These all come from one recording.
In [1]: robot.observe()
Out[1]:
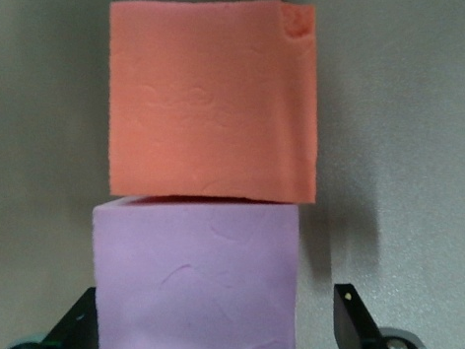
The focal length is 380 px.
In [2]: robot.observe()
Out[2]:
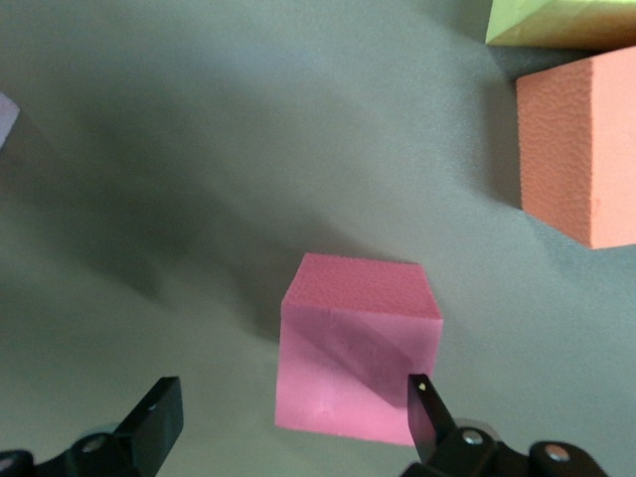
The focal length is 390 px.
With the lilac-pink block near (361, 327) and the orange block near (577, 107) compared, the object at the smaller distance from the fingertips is the lilac-pink block.
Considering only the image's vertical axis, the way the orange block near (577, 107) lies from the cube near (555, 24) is down.
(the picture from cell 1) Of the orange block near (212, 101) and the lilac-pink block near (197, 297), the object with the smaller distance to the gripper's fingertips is the lilac-pink block.
